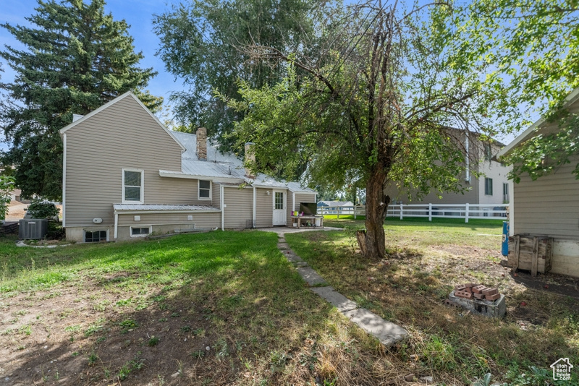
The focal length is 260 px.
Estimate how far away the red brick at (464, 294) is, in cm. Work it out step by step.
Endpoints: (454, 292), (472, 296)
True size ≈ 26.7 cm
Size in the image = √((472 − 454)² + (296 − 292)²) = 18 px
Distance = focal length × true size ÷ size in the image = 260 × 26.7 ÷ 18 = 385.7 cm
